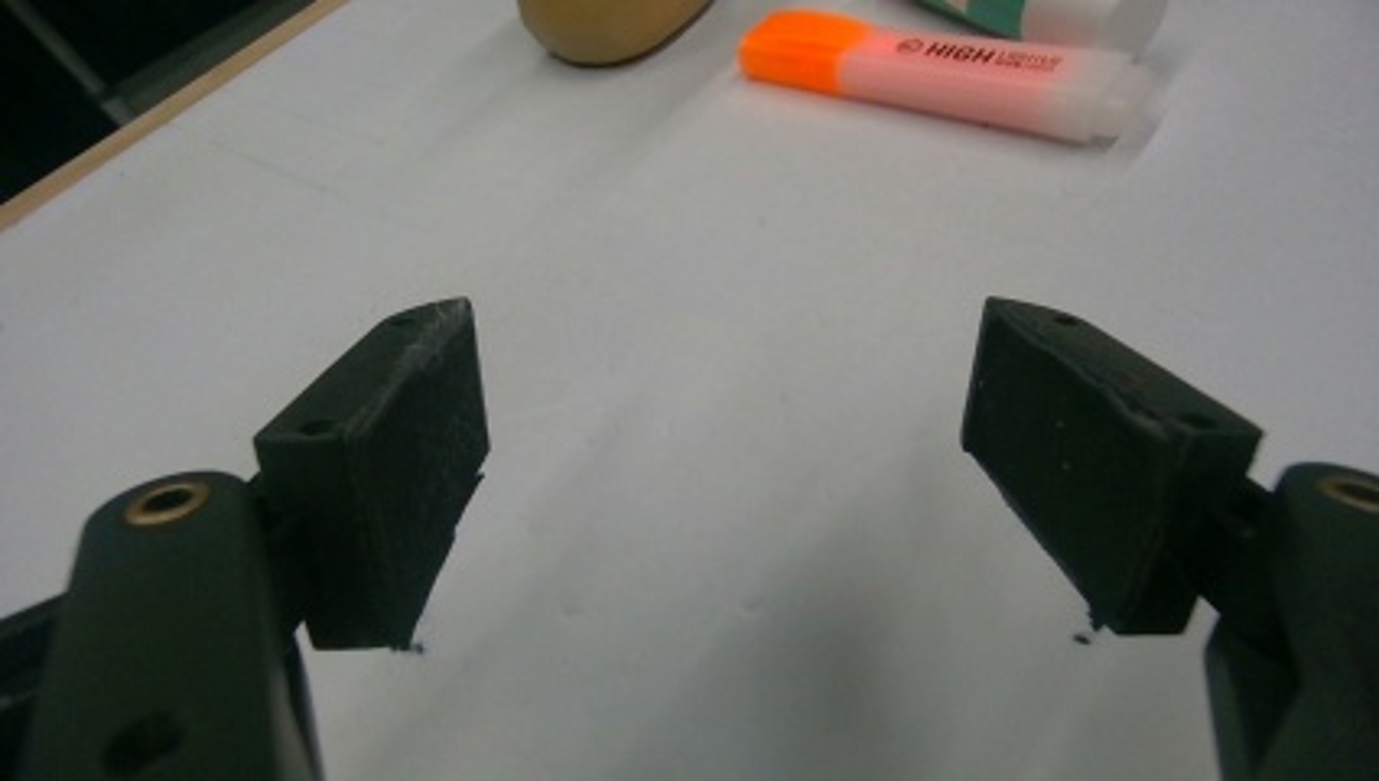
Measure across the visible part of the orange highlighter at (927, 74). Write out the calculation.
Physical size ≈ 12.0 cm
Edge pixels: (739, 49), (1145, 103)
Size in pixels = √((1145 - 739)² + (103 - 49)²) = 410 px
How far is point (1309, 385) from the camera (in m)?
0.131
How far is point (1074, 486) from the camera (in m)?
0.085
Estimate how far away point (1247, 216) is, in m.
0.157
